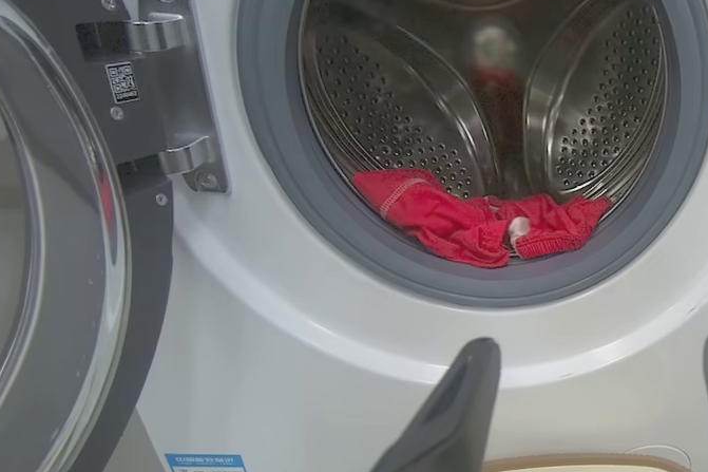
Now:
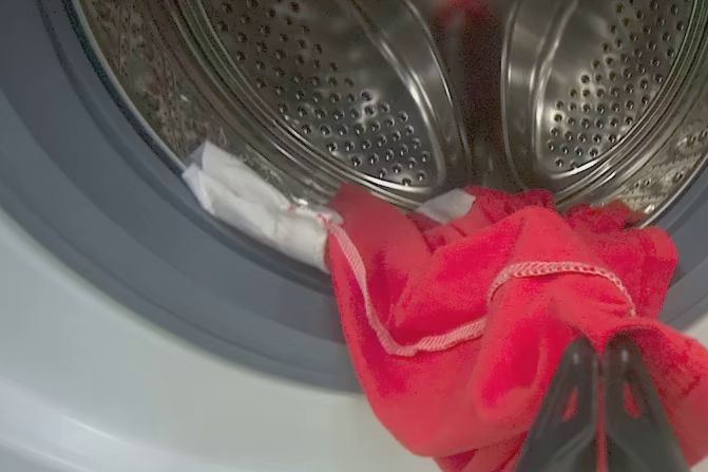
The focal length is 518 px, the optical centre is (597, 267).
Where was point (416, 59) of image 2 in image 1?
[464, 113]
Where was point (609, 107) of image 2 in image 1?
[601, 141]
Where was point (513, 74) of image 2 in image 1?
[531, 120]
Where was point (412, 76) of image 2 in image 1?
[460, 124]
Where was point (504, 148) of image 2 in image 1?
[526, 173]
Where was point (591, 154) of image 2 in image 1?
[589, 175]
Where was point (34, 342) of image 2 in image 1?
[280, 267]
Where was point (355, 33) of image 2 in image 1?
[422, 96]
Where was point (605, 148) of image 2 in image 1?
[599, 170]
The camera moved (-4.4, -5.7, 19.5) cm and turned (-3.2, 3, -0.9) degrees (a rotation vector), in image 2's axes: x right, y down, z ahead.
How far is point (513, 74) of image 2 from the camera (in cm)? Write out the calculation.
Same point in image 1: (531, 120)
Lens distortion: small
With the camera's turn undone = (531, 120) rotated by (3.2, -3, 0.9) degrees = (504, 86)
Parallax in y = 86 − 74 = 12 px
Pixels from centre = 86 − 267 = -181 px
Depth = (focal length × move down − pixels from centre × move ahead) / parallax = (518 × (-5.7) − (-181) × 19.5) / 12 = (-2952.6 − (-3529.5)) / 12 = 576.9 / 12 = 48.1 cm
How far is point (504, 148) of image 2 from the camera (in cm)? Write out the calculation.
Same point in image 1: (526, 173)
Lens distortion: small
With the camera's turn undone = (526, 173) rotated by (3.2, -3, 0.9) degrees = (499, 140)
Parallax in y = 140 − 148 = -8 px, too small to triangulate
Depth ≈ 52.7 cm
